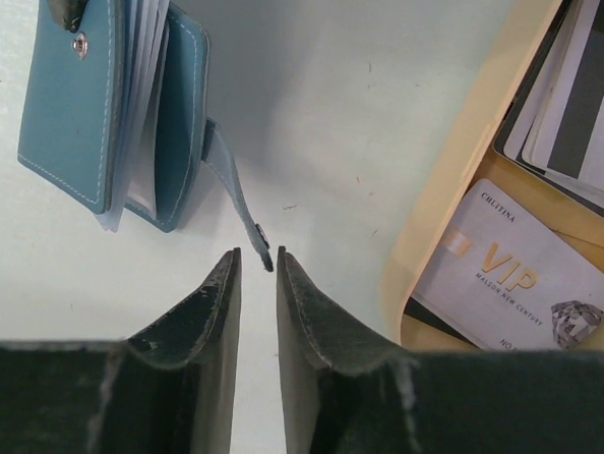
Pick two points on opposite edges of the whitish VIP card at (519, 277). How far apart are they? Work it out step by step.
Real size ≈ 5.6 cm
Edge pixels: (470, 339), (554, 235)
Size in pixels = sqrt((554 - 470)^2 + (339 - 235)^2) = 134 px
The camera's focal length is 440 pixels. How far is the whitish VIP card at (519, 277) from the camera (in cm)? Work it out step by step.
Depth = focal length * real size / size in pixels = 440 * 5.6 / 134 = 18.4 cm
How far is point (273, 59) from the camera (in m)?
0.189
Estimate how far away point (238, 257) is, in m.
0.146
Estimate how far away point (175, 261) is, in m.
0.211
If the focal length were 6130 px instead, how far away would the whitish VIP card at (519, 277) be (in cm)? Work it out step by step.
Depth = focal length * real size / size in pixels = 6130 * 5.6 / 134 = 256.2 cm
